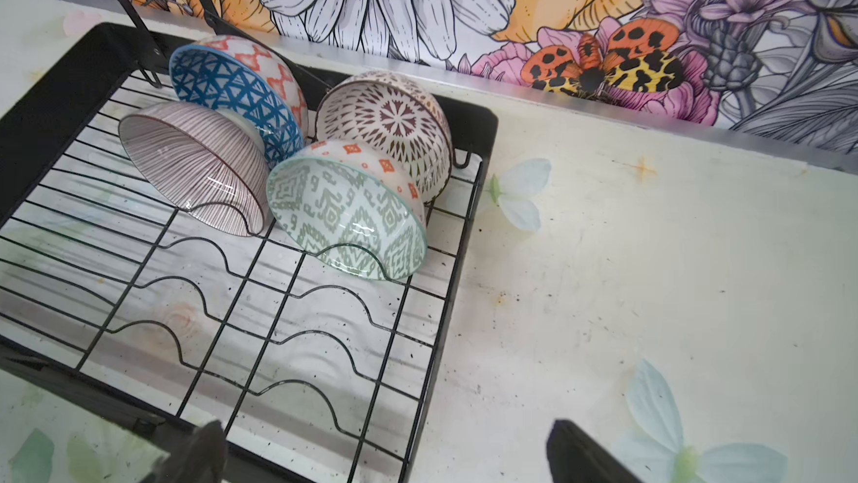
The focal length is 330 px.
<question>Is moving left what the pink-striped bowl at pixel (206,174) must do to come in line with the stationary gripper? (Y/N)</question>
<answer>N</answer>
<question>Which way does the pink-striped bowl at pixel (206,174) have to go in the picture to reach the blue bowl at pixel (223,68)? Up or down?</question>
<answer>up</answer>
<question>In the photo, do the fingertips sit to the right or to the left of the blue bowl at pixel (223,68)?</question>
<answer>right</answer>
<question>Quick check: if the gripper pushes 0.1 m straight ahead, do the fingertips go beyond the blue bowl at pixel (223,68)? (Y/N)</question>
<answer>N</answer>
